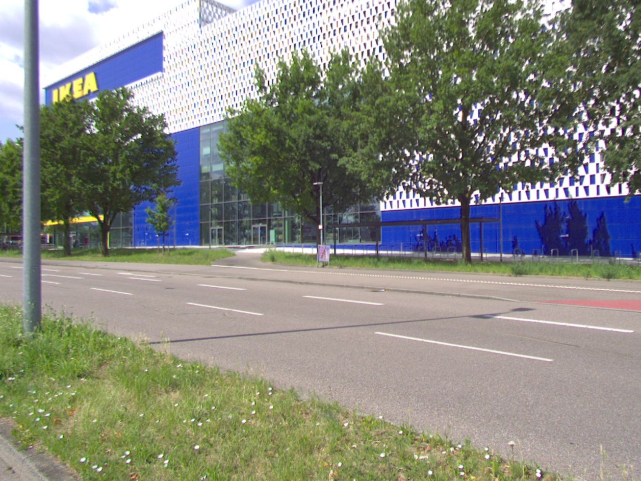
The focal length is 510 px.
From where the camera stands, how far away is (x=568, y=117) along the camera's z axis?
21.2 meters

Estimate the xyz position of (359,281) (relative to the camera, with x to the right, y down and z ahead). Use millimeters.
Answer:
(1585, 1596, 20397)

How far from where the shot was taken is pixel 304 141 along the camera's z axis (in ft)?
99.9

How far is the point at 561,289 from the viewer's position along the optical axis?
15.8 meters

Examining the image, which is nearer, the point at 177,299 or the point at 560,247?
the point at 177,299

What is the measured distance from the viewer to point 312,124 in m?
31.2

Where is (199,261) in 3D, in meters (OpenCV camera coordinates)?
(-8.30, 1.44, 36.36)

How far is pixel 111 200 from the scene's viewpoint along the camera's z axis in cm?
4667

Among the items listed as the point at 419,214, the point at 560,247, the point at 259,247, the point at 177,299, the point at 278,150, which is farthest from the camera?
the point at 259,247

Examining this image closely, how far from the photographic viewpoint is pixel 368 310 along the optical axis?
11809mm

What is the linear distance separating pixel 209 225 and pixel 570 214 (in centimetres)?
3420

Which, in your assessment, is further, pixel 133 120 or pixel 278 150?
pixel 133 120

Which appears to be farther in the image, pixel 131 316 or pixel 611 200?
pixel 611 200

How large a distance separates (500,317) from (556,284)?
802 cm

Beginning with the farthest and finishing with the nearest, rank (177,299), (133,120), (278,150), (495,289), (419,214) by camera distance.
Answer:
(133,120), (419,214), (278,150), (495,289), (177,299)

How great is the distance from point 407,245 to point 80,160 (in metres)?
28.1

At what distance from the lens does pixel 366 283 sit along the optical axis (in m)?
19.3

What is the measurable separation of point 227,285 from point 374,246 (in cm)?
2909

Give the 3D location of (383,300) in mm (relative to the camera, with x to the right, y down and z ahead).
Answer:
(1777, 1637, 14140)

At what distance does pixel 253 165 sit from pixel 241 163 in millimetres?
4556

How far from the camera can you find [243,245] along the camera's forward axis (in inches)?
2337

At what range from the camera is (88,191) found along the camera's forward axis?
43.7 meters

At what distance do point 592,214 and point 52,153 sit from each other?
144ft
